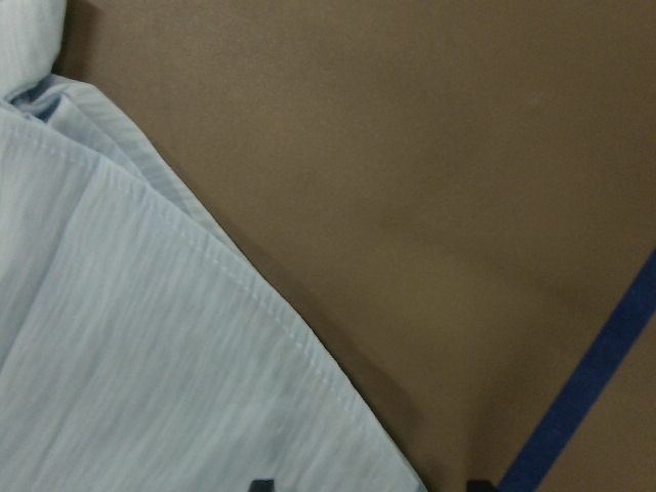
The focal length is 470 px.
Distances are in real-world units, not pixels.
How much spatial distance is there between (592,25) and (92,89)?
180mm

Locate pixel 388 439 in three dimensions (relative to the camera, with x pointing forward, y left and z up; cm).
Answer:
(15.3, -1.9, -6.3)

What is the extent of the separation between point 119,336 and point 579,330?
158 millimetres

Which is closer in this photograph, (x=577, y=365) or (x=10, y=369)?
(x=577, y=365)

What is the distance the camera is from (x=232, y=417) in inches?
6.45

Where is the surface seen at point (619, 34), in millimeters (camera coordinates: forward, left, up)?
(152, -93, 68)

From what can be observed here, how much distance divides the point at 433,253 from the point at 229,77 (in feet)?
0.323

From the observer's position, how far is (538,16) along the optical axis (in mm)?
156

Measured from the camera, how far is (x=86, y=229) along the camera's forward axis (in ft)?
0.580

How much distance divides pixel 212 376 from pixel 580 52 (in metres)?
0.164

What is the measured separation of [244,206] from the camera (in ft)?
0.562

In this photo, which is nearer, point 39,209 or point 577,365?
point 577,365

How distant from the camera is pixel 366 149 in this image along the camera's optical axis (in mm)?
164

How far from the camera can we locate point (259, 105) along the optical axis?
0.566ft

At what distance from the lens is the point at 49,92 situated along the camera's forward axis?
18.0 centimetres

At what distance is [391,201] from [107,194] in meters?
0.105

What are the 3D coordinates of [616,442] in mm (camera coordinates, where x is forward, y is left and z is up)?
(144, -88, -61)

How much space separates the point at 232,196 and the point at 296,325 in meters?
0.052

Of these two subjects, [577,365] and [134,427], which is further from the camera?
[134,427]

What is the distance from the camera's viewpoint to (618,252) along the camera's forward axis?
148 millimetres

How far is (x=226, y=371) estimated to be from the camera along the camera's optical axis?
6.51 inches
